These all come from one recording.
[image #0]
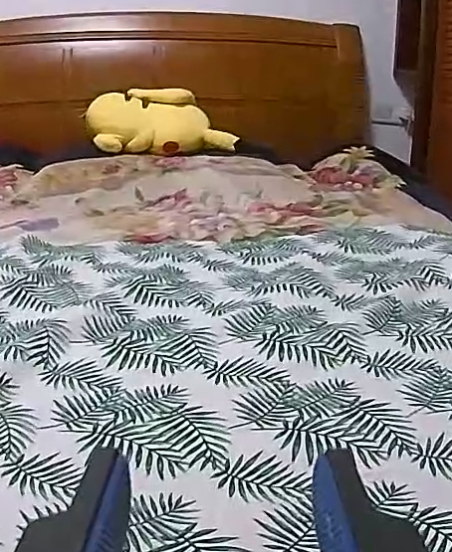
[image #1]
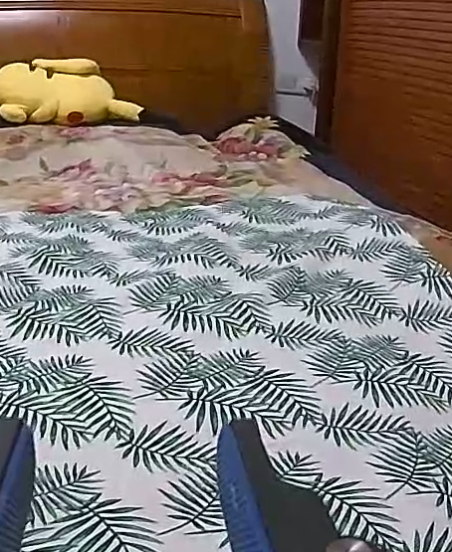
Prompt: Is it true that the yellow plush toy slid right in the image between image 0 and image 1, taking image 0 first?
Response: no

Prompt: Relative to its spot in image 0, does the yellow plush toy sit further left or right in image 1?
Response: left

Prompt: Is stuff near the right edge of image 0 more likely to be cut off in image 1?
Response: no

